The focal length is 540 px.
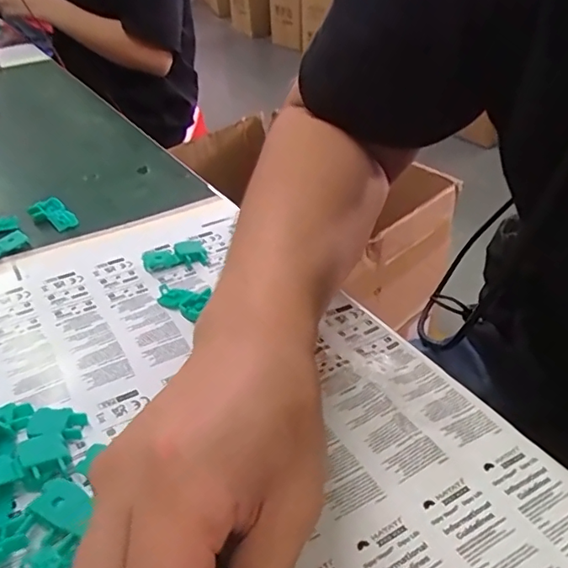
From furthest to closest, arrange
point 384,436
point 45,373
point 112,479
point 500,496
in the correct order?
1. point 45,373
2. point 384,436
3. point 500,496
4. point 112,479

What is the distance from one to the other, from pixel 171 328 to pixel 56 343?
0.068 metres

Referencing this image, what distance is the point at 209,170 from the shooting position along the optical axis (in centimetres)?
103.5

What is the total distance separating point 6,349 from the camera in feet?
1.017

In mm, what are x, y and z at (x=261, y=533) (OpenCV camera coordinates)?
(-7, 80, 163)

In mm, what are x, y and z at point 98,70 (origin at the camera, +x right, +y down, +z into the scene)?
(-314, -356, 939)

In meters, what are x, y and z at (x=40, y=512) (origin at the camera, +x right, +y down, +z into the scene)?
(-0.101, 0.095, 0.211)

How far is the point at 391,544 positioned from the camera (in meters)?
0.208

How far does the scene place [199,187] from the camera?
48.2 centimetres

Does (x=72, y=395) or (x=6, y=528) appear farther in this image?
(x=72, y=395)

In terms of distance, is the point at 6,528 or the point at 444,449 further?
the point at 444,449

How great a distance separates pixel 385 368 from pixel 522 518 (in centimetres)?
10.1

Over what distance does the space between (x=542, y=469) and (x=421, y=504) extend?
59 mm

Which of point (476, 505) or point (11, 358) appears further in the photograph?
point (11, 358)

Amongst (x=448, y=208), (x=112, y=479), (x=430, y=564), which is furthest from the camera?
(x=448, y=208)

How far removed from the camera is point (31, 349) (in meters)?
0.308

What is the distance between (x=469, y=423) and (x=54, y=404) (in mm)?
211

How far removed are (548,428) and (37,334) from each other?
34.4cm

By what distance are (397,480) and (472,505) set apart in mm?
32

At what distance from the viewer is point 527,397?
1.239 feet

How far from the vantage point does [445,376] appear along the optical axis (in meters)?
0.286

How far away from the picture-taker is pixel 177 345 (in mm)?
309

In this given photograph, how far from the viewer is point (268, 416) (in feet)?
0.551
